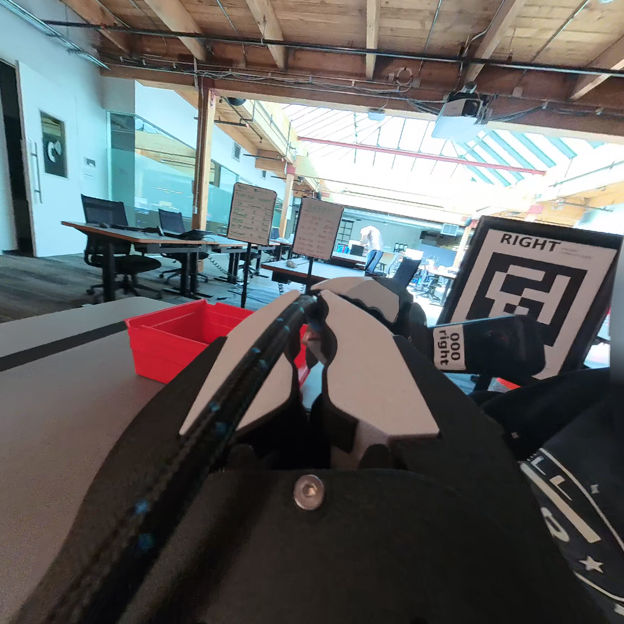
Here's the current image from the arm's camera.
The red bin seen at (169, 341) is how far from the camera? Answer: The camera is 41.8 cm from the red bin seen at (169, 341).
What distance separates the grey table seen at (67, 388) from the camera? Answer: The depth is 39.9 cm.
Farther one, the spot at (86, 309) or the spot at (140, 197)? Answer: The spot at (140, 197), it's more distant.
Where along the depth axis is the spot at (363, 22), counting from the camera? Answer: I'd estimate 299.3 cm.
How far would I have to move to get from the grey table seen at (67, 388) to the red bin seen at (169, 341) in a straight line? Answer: My estimate is 16.2 cm.
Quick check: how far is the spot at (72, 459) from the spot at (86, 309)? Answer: Around 54.7 cm.
